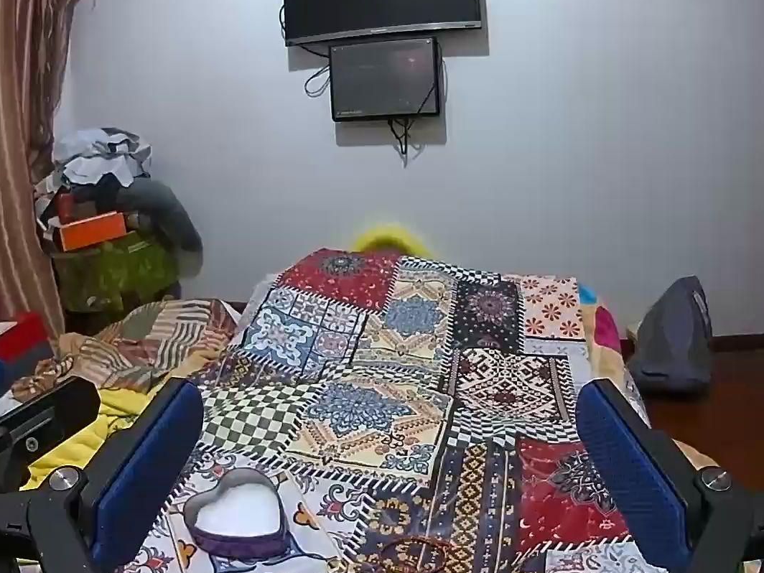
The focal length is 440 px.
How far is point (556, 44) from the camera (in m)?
1.367
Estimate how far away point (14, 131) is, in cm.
141.7
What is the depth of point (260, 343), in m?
0.784
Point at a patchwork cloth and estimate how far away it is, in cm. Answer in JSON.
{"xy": [357, 279], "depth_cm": 97.2}
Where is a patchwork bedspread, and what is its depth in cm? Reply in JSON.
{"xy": [461, 354], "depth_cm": 79.7}
